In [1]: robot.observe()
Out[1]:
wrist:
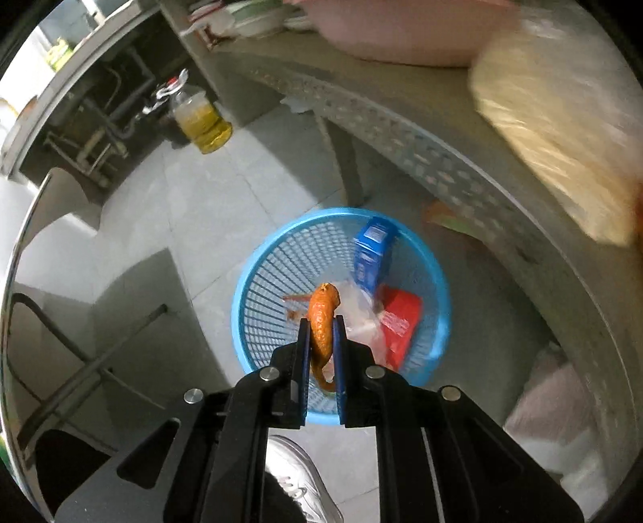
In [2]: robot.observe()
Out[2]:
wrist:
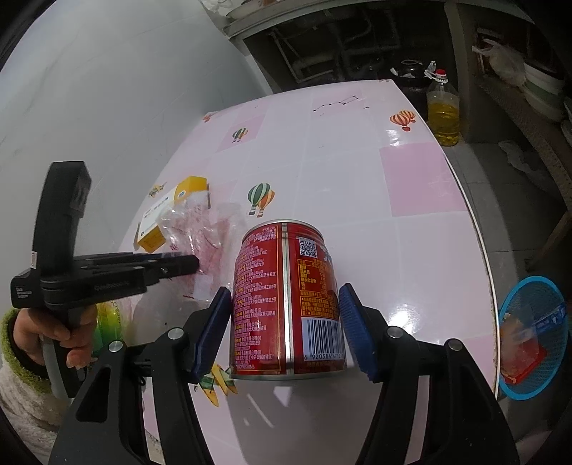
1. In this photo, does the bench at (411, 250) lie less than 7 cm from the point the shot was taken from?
No.
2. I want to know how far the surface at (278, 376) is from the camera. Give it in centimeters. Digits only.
8.3
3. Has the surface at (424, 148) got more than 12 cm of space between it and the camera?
Yes.
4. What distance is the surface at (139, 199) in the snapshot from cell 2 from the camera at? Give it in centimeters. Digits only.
44.4
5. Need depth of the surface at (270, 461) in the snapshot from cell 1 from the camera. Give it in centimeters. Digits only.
33.1
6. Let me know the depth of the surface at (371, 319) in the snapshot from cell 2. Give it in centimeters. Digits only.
8.6
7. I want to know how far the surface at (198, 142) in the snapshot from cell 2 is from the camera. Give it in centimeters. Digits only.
50.2
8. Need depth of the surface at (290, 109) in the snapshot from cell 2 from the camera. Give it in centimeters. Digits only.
38.2
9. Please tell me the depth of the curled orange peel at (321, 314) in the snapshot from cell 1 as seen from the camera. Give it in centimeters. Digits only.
11.1
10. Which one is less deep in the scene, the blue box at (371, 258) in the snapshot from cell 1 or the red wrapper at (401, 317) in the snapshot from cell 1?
blue box
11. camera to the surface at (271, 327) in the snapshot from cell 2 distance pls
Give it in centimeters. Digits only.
9.3
